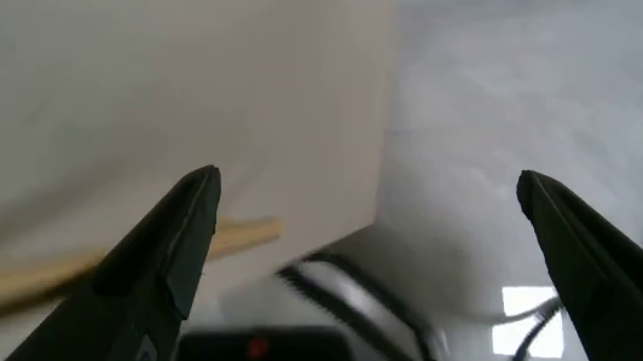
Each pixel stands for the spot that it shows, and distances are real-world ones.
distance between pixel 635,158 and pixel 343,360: 0.614 meters.
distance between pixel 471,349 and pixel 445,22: 0.624 meters.
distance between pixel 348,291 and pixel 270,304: 0.120 meters.
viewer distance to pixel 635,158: 0.672 meters.
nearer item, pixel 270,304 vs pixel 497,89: Pixel 270,304.
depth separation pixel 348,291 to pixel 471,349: 0.156 meters.
